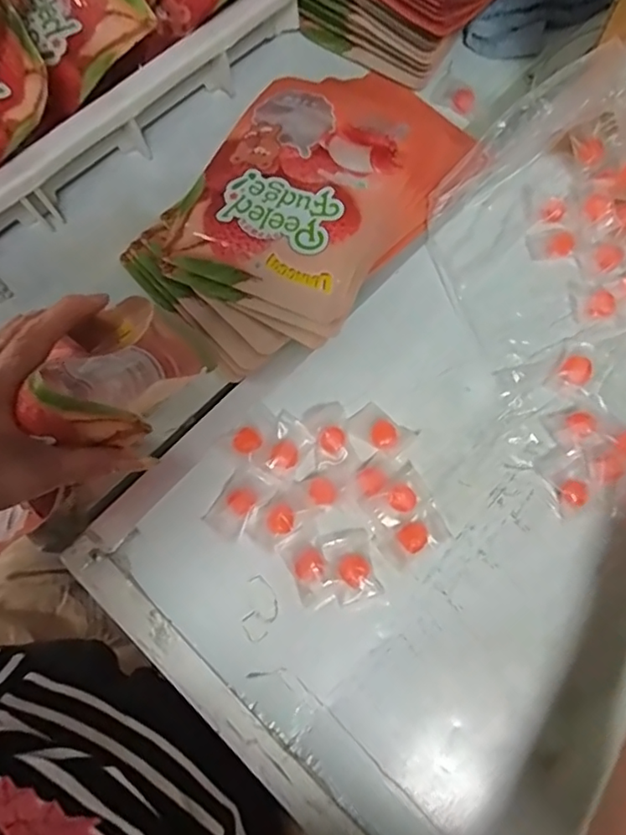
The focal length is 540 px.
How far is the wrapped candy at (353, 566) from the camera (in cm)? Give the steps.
Endpoints: (340, 531), (361, 600)
Actual span ≈ 5.2 cm
Span in pixels = √((361 − 340)² + (600 − 531)²) = 72 px
Depth = focal length × actual span / span in pixels = 540 × 5.2 / 72 = 39.0 cm
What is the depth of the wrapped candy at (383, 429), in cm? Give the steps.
Endpoints: (349, 417), (400, 452)
Actual span ≈ 4.7 cm
Span in pixels = √((400 − 349)² + (452 − 417)²) = 62 px
Depth = focal length × actual span / span in pixels = 540 × 4.7 / 62 = 40.9 cm
